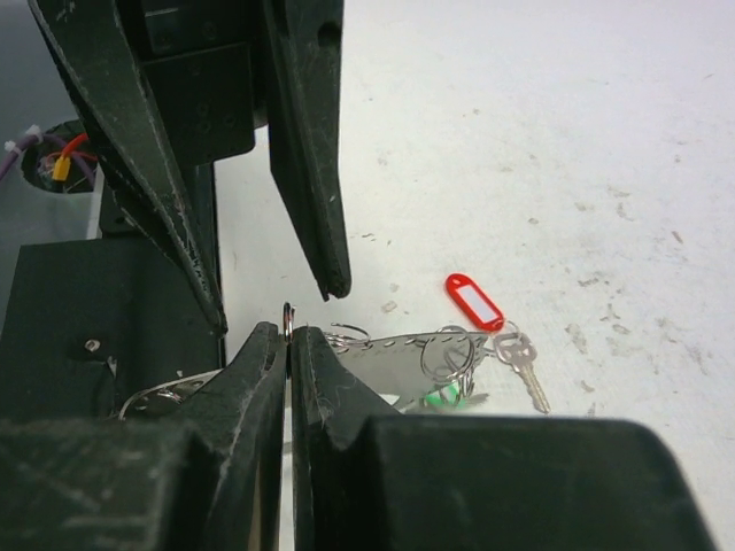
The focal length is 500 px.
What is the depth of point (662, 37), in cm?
55.5
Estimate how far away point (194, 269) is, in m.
0.147
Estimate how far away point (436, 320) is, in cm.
32.5
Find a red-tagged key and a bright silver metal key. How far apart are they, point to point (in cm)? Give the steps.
Red-tagged key: at (469, 297), depth ≈ 33.4 cm
Bright silver metal key: at (516, 355), depth ≈ 31.2 cm
Gap in the image plane ≈ 4.2 cm
Depth gap = 33.4 − 31.2 = 2.2 cm
Straight-line distance = √(gap in the image plane² + depth gap²) = √(4.2² + 2.2²) = 4.7 cm
